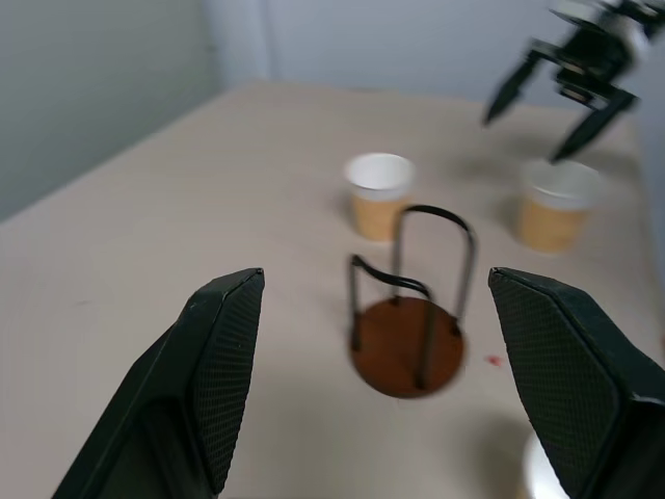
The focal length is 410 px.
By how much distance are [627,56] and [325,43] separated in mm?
706

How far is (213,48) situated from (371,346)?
92.4cm

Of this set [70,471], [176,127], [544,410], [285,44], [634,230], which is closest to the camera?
[70,471]

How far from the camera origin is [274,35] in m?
0.95

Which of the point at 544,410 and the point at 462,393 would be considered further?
the point at 462,393

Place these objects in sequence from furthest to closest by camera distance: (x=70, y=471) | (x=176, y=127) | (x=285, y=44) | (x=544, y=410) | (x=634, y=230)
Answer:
1. (x=285, y=44)
2. (x=176, y=127)
3. (x=634, y=230)
4. (x=544, y=410)
5. (x=70, y=471)

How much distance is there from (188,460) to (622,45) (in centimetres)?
42.7

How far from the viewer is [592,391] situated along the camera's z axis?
0.208 feet

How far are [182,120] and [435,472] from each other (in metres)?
0.79

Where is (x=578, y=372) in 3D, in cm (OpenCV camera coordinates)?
(4.1, 2.0, 6.7)

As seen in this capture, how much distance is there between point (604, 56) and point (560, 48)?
3.6 centimetres

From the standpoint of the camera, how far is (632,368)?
0.06 m

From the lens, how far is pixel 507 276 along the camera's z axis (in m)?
0.10

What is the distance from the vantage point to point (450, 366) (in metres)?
0.34

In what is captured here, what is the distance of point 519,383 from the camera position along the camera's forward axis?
0.09 meters

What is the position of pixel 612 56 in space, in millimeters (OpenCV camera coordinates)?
(233, -162, 336)

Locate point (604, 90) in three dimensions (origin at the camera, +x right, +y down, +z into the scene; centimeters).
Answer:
(24.0, -14.1, 35.6)

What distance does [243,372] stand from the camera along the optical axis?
3.37 inches

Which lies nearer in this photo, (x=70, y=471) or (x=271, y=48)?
(x=70, y=471)

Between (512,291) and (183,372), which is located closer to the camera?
(183,372)

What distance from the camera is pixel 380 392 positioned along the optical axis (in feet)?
1.08

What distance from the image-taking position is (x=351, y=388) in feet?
1.10
